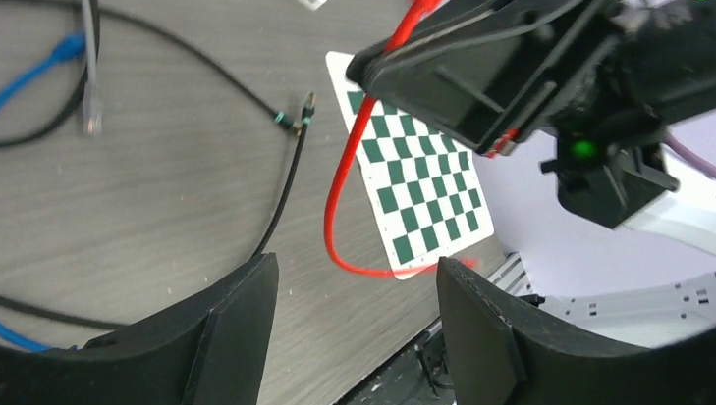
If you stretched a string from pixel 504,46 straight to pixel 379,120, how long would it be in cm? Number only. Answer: 45.8
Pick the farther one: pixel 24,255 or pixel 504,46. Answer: pixel 24,255
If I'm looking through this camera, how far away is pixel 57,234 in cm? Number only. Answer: 31.6
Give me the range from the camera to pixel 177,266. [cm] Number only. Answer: 37.3
